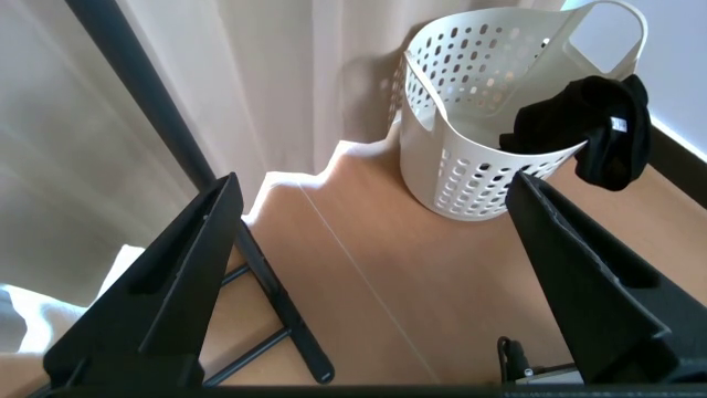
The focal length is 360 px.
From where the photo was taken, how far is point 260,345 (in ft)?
2.341

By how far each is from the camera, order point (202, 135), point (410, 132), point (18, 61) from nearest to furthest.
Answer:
point (18, 61)
point (202, 135)
point (410, 132)

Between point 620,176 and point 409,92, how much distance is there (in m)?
0.386

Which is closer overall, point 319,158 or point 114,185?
point 114,185

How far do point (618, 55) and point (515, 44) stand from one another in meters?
0.324

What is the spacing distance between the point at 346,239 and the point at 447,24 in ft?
1.683

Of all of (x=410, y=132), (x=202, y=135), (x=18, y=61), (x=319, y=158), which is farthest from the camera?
(x=319, y=158)

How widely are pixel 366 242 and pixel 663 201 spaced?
0.765m

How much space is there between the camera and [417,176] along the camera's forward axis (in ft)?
2.598

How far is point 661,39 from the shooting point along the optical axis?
81.8cm

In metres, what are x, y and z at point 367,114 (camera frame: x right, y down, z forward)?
(0.038, -0.200, 0.850)

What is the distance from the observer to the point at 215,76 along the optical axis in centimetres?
56.0

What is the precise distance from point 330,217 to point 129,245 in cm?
43.3

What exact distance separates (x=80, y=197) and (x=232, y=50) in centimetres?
32.5

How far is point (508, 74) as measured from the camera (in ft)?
2.813

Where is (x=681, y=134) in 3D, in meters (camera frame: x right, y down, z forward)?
(0.803, -0.159, 0.871)

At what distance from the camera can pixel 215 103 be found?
1.902 feet

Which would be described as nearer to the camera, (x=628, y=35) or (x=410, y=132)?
(x=410, y=132)

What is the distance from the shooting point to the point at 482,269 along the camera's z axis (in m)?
0.810

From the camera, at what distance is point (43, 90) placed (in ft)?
1.399

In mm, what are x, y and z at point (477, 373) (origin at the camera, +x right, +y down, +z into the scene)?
(249, 341, 706)

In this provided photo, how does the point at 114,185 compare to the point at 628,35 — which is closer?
the point at 114,185

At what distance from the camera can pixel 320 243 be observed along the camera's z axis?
83.4 centimetres
